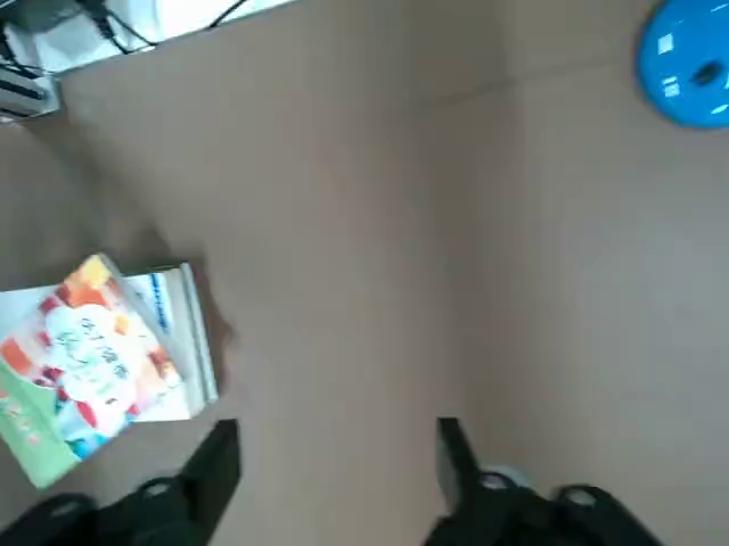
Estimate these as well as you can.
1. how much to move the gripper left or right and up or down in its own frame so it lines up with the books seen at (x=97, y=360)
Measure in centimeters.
left 29.1 cm, down 7.8 cm
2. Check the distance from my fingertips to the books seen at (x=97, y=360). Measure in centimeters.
44.2 cm
